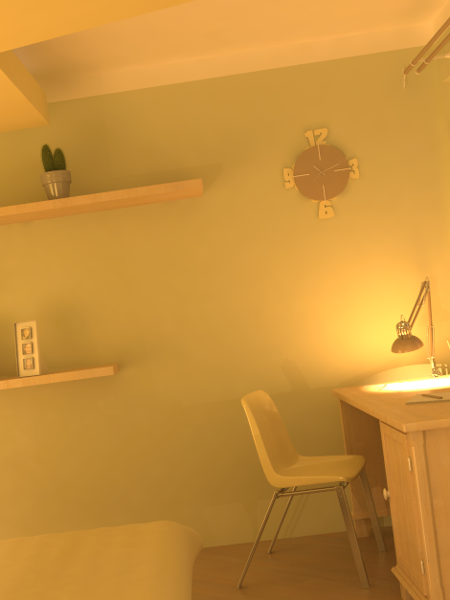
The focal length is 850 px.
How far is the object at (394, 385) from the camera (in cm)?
387.8
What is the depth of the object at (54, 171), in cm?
403.9
